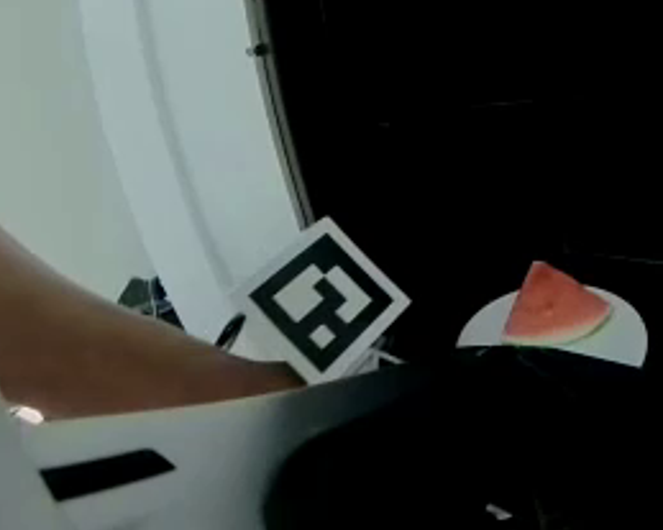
Q: For this image, determine the depth of the spot at pixel 177,157. In mm, please. Number only.
A: 661
Q: Which is closer to where the photo was taken from, the spot at pixel 190,288 or the spot at pixel 305,213?
A: spot at pixel 305,213
Q: what depth is the spot at pixel 239,129 at
In mm, please. Number only.
A: 653
Q: Verify: the spot at pixel 198,305 has smaller depth from the camera than the spot at pixel 234,47. (yes/no)
A: No.
